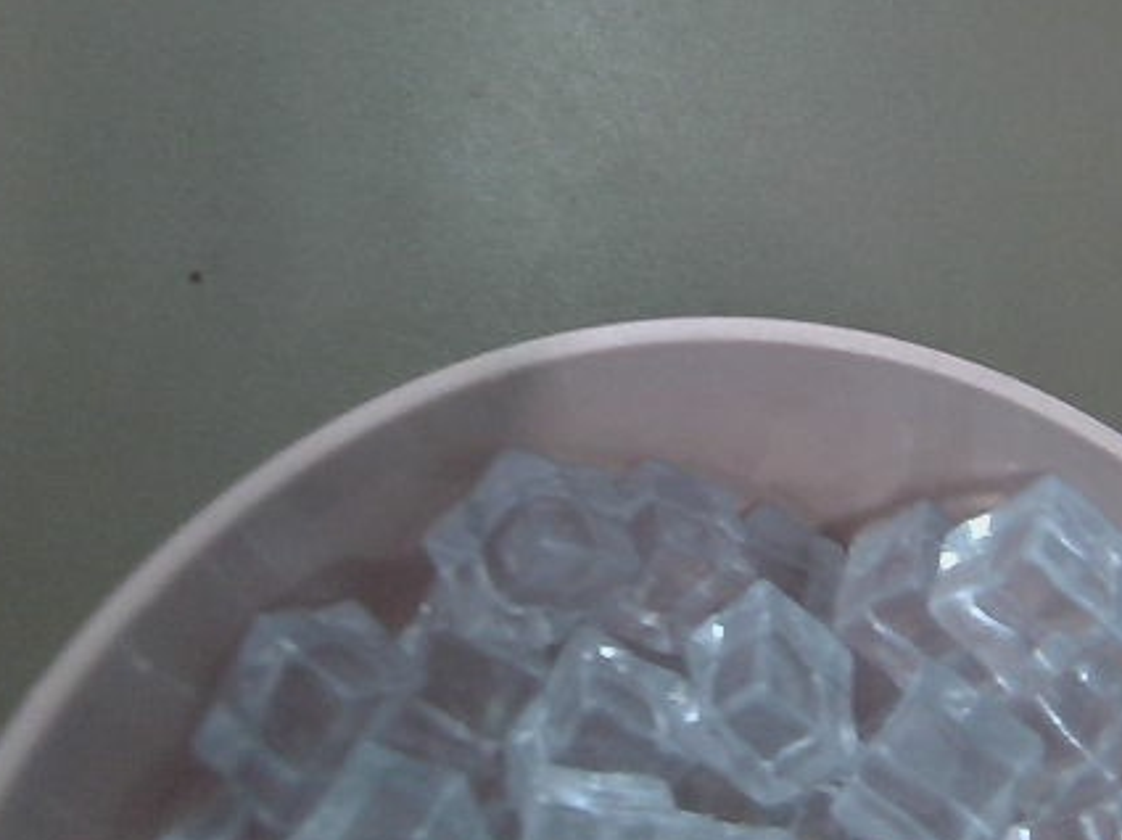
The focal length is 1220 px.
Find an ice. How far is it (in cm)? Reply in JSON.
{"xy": [772, 672], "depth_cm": 18.7}
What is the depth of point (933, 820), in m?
0.179
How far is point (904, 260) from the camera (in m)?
0.288
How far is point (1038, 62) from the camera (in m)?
0.313
